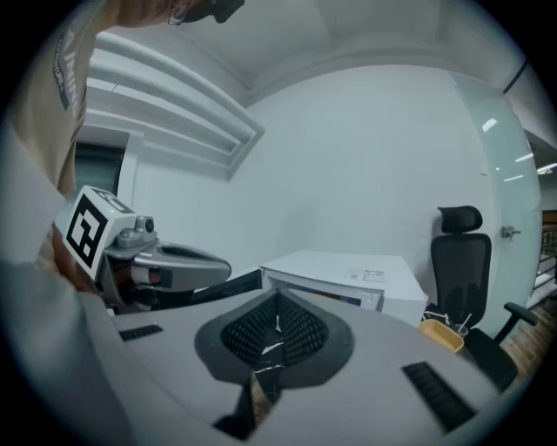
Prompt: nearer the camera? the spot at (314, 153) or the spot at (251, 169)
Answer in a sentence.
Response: Pretty sure it's the spot at (314, 153).

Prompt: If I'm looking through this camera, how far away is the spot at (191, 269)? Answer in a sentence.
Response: The spot at (191, 269) sits about 10.7 cm away.

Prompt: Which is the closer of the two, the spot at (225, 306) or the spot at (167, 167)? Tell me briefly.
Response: Should be the spot at (225, 306).

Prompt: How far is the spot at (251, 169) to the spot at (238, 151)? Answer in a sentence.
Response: My estimate is 33.5 cm.

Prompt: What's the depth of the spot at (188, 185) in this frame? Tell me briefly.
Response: Roughly 102.3 cm from the viewpoint.

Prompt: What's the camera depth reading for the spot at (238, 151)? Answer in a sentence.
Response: It's roughly 130.0 cm from the lens.

